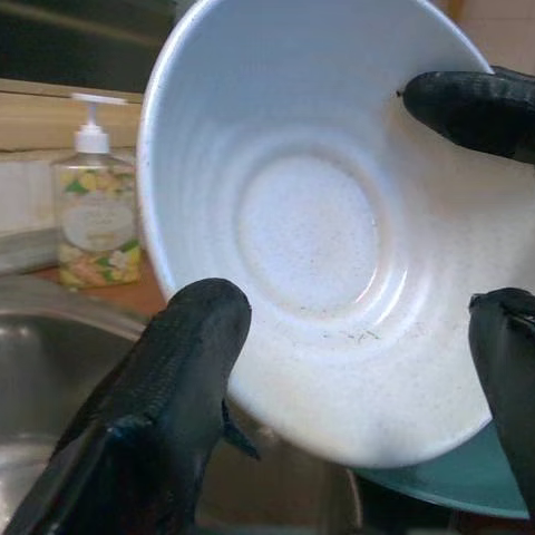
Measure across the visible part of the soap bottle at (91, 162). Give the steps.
True size ≈ 17.9 cm
Opposite edges: (86, 94), (101, 284)
Apparent size = √((101 - 86)² + (284 - 94)²) = 191 px
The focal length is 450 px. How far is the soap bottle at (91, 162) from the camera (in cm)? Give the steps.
Depth = focal length · true size / apparent size = 450 · 17.9 / 191 = 42.2 cm
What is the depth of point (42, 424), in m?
0.40
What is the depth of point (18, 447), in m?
0.40
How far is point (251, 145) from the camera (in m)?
0.18
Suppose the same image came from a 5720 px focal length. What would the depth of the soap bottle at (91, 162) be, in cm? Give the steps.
Depth = focal length · true size / apparent size = 5720 · 17.9 / 191 = 536.1 cm
